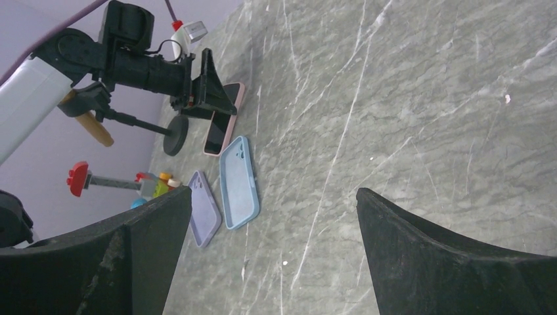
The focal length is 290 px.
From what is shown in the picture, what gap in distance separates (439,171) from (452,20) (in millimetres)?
158

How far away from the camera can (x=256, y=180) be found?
45.2 cm

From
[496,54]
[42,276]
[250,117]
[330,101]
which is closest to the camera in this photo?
[42,276]

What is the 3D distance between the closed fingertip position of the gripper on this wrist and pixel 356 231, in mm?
186

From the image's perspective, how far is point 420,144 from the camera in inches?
11.01

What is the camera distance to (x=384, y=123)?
1.031ft

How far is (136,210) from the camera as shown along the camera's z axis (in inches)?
4.17

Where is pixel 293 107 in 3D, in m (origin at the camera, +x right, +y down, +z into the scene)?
(0.015, -0.074, 0.433)

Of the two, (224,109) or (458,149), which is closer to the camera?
(458,149)

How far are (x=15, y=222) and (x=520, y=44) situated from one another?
1.915 ft

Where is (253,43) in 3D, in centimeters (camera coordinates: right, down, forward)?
(-6.2, -22.9, 57.7)

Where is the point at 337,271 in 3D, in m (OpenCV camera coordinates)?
(0.058, 0.125, 0.307)

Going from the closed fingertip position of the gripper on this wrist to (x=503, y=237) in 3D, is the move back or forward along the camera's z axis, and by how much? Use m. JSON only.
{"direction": "forward", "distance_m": 0.065}

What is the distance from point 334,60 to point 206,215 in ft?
1.14

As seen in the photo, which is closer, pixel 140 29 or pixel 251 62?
pixel 140 29

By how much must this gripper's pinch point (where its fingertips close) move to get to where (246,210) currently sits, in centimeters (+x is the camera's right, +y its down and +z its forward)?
(-5.2, 6.7, 29.8)

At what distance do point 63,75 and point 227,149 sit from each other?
0.26 metres

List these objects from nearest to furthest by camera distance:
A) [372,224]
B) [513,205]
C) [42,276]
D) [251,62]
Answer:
1. [42,276]
2. [372,224]
3. [513,205]
4. [251,62]

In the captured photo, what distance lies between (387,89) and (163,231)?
287 mm

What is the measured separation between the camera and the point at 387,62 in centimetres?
33.2

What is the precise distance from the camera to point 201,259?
1.659ft

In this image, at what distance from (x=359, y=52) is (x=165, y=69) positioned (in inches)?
12.31

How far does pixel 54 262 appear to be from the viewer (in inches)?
2.39

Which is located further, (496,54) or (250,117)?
(250,117)

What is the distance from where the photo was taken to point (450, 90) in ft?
0.89

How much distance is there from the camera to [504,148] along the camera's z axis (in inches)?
8.99

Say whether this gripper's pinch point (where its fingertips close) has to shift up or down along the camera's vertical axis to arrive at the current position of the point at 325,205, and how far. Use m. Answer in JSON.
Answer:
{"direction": "down", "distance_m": 0.040}
